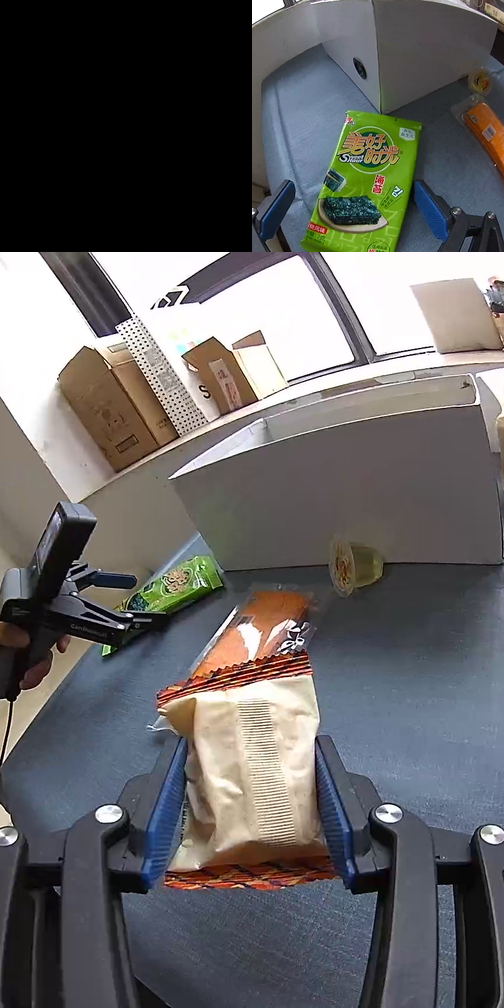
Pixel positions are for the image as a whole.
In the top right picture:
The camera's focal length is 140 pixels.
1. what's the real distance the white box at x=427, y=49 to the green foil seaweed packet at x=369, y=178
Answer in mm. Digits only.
125
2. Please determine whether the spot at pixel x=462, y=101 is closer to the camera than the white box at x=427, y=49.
No.
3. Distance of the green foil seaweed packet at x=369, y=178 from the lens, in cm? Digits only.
10.6
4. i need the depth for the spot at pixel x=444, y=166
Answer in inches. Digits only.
5.0
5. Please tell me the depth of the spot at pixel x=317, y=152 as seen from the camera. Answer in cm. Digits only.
13.7
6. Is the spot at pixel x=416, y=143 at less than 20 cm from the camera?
Yes.
